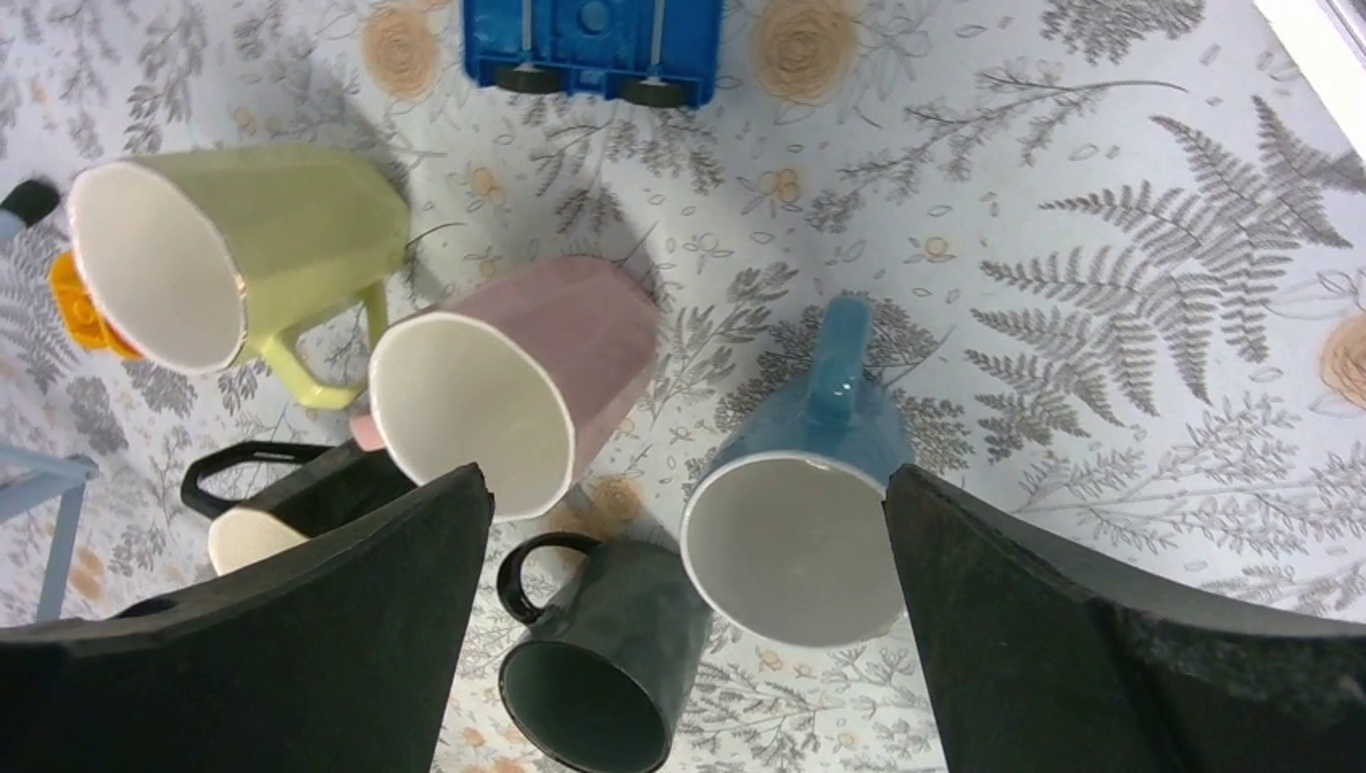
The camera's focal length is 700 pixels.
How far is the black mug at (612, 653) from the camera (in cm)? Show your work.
Actual size ≈ 9.3 cm
Opposite edges: (509, 653), (699, 653)
Size in the image = 699 - 509 = 190 px
Depth = focal length × actual size / size in the image = 700 × 9.3 / 190 = 34.3 cm
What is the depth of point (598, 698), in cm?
37.4
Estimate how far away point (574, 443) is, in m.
0.23
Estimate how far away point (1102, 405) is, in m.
0.28
